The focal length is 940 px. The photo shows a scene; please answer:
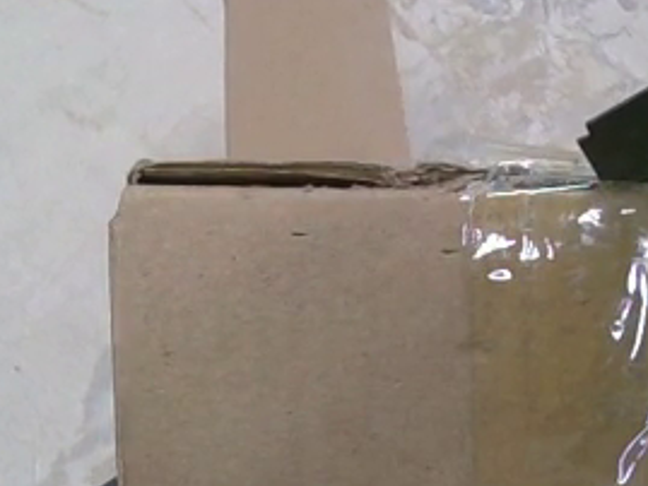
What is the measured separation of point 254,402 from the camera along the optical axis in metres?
0.10

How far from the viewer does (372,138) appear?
1.033ft

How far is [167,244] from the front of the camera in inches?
3.81

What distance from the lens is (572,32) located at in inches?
19.51

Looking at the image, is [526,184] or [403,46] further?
[403,46]

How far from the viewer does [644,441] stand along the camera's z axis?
97 mm

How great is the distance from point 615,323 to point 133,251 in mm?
50

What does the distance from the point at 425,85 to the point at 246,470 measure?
397 millimetres

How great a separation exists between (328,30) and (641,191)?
26.3 cm

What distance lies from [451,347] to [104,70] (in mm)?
425

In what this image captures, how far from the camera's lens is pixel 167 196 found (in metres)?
0.10

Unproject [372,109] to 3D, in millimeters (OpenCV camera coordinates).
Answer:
(17, -45, 323)

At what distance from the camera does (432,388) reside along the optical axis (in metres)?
0.09

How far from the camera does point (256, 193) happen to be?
3.76 inches

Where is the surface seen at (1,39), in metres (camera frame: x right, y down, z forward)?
(-0.160, -0.101, 0.505)

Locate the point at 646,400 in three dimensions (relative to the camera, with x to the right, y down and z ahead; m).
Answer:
(0.035, 0.017, 0.097)

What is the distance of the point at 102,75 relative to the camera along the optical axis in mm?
487

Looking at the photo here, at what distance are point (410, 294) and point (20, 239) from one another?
363 mm

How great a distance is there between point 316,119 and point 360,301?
0.762ft

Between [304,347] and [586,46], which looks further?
[586,46]
